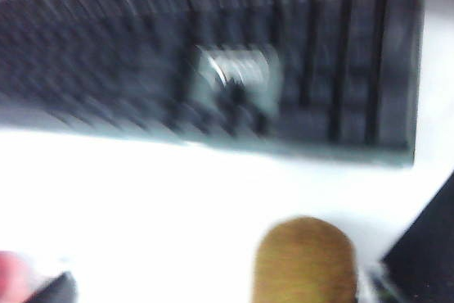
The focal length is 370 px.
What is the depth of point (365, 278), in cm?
20.8
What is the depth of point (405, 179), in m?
0.219
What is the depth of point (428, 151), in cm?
22.1
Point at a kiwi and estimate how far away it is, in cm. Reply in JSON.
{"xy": [303, 271], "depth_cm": 17.4}
